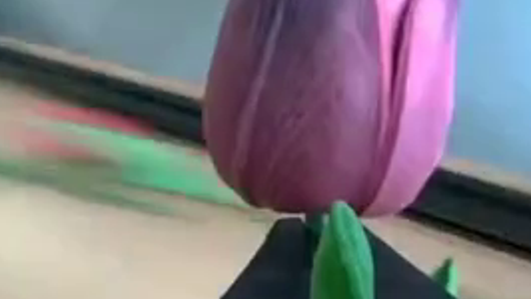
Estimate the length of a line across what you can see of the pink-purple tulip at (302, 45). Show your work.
Physical size: about 3.9 cm
Endpoints: (220, 29), (453, 75)
Apparent size = sqrt((453 - 220)^2 + (75 - 29)^2) = 237 px
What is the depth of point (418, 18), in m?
0.10
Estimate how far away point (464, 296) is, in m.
0.28
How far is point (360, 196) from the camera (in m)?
0.10
